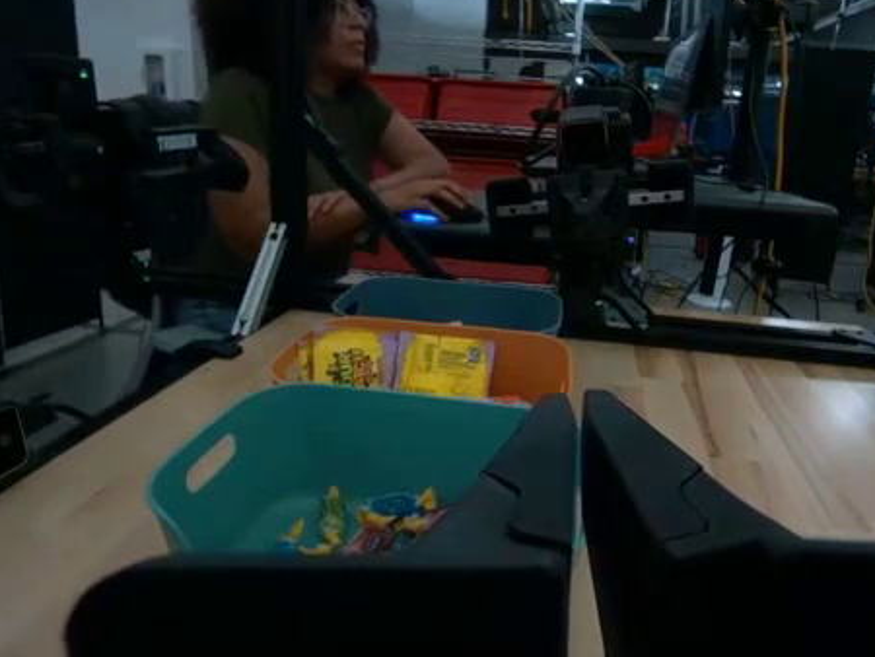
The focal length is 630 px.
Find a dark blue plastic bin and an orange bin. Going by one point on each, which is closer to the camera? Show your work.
Dark blue plastic bin: pixel (490, 306), depth ~ 65.5 cm
Orange bin: pixel (529, 354), depth ~ 51.3 cm
Compare the depths: 51.3 < 65.5
Closer: orange bin
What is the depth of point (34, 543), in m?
0.355
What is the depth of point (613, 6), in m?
4.647
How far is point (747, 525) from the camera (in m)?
0.061
